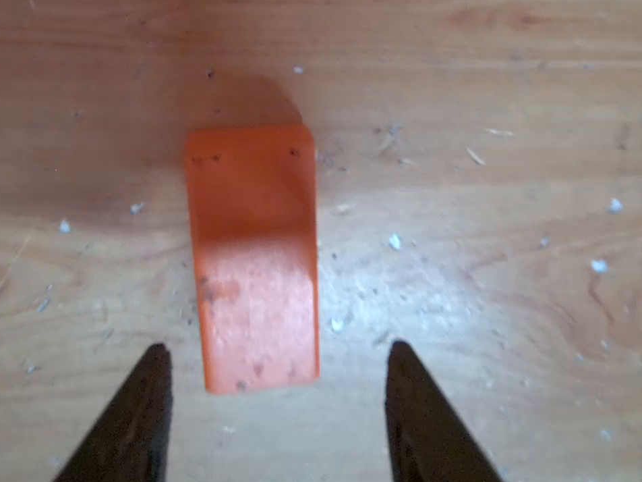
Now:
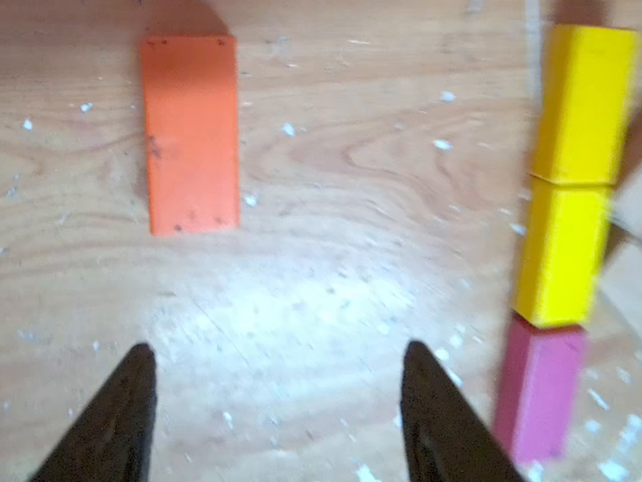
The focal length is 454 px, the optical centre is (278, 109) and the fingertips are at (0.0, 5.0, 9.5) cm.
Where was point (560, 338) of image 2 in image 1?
out of view
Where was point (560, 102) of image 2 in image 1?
out of view
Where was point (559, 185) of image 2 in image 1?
out of view
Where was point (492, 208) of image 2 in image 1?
out of view
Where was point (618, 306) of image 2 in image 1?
out of view
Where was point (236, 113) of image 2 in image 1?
[316, 238]
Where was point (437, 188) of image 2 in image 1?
[584, 319]
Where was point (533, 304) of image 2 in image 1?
out of view
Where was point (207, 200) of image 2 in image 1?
[277, 350]
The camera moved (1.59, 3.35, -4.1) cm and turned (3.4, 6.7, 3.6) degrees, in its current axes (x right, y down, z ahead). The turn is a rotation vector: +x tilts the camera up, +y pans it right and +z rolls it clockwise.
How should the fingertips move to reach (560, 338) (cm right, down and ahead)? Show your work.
Match in image 1: out of view, so can't triangulate
Estimated depth ≈ 19.9 cm
Right of the camera ≈ 12.4 cm
Down from the camera ≈ 9.4 cm
From the fingertips = (right, down, depth) - fingertips = (12.4, 9.4, 19.9) - (0.0, 5.0, 9.5) = (12.4, 4.4, 10.4) cm
Between the fingers? no
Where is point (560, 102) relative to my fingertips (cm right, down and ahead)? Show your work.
Match in image 1: out of view, so can't triangulate
Estimated depth ≈ 18.4 cm
Right of the camera = (x - centre x) · depth / focal length = (560 - 278) · 18.4 / 454 = 11.4 cm
Down from the camera = (y - centre y) · depth / focal length = (102 - 109) · 18.4 / 454 = -0.3 cm
From the fingertips = (right, down, depth) - fingertips = (11.4, -0.3, 18.4) - (0.0, 5.0, 9.5) = (11.4, -5.3, 8.9) cm
Between the fingers? no
